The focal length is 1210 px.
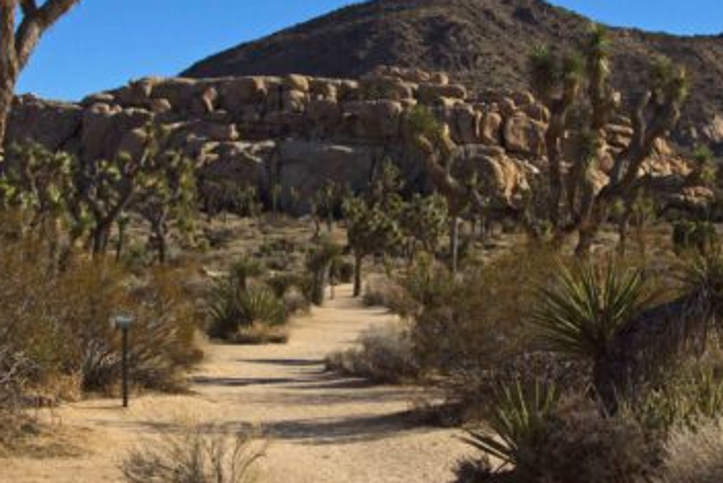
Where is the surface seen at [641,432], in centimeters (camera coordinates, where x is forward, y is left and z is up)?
(1124, -256, -175)

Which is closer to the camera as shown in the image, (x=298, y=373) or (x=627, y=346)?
(x=627, y=346)

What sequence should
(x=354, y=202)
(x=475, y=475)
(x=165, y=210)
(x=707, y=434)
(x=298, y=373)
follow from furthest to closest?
(x=354, y=202), (x=165, y=210), (x=298, y=373), (x=475, y=475), (x=707, y=434)

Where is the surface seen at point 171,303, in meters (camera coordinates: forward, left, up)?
(20.76, 3.30, -1.07)

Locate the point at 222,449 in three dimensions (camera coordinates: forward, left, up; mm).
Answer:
(10024, 1161, -1735)

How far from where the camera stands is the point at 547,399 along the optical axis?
12.4 m

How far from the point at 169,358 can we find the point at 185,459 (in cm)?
993

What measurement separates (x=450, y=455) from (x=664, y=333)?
10.6ft

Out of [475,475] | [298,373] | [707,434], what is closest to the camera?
[707,434]

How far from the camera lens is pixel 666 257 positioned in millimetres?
18115

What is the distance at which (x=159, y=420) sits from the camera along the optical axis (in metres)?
16.2

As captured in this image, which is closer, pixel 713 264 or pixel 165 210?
pixel 713 264

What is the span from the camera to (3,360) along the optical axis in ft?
47.7

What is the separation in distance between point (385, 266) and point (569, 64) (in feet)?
94.3

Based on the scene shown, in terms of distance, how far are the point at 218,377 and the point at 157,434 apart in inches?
266

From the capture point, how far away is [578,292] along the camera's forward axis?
12741 mm

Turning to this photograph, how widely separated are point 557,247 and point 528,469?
31.0ft

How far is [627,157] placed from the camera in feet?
84.0

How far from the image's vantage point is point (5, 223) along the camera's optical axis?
1889 centimetres

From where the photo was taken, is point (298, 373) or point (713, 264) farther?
point (298, 373)

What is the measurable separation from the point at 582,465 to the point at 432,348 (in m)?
7.53

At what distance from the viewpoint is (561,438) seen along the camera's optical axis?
1148 centimetres

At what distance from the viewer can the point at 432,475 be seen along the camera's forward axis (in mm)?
13074
